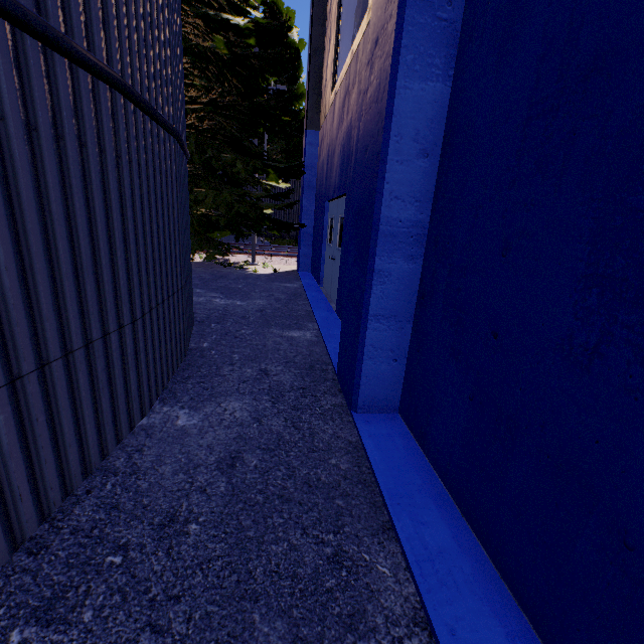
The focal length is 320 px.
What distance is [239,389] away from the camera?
374cm

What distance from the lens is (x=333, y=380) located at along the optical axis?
163 inches

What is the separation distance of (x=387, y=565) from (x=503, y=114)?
2.80m

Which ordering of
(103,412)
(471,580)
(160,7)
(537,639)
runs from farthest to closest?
(160,7) > (103,412) > (471,580) > (537,639)

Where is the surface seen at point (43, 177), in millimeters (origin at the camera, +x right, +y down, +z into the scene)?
(-1573, -816, 1820)

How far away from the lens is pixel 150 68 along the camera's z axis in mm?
2961

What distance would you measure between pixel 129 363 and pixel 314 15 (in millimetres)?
12915

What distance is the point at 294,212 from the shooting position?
19.0 m

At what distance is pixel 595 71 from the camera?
4.55 ft

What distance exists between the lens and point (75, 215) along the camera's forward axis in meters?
2.07

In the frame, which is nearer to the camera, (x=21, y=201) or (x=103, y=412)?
(x=21, y=201)

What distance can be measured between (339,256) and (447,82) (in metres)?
5.01

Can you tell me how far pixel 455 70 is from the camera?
252cm

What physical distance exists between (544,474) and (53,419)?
281 centimetres

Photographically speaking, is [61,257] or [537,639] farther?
[61,257]

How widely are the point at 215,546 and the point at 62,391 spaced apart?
4.53 feet

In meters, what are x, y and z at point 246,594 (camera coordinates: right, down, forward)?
(-0.40, 1.44, 1.71)

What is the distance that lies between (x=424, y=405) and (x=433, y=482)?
2.03ft

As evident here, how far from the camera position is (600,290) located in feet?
4.38

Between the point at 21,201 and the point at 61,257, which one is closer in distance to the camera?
the point at 21,201

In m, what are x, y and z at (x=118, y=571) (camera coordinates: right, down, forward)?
(-1.12, 1.37, 1.77)

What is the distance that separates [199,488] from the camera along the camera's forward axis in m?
2.35

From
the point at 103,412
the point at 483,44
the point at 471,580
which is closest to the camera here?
the point at 471,580
